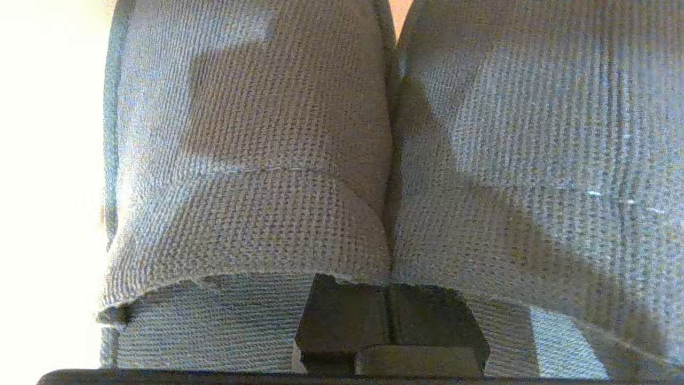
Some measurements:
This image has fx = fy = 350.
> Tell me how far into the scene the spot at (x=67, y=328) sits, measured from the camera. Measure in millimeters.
Roughly 254 mm from the viewpoint.
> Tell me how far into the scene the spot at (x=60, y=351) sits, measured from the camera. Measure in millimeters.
Roughly 255 mm from the viewpoint.
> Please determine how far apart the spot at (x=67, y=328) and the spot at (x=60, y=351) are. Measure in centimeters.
Estimated: 2 cm.
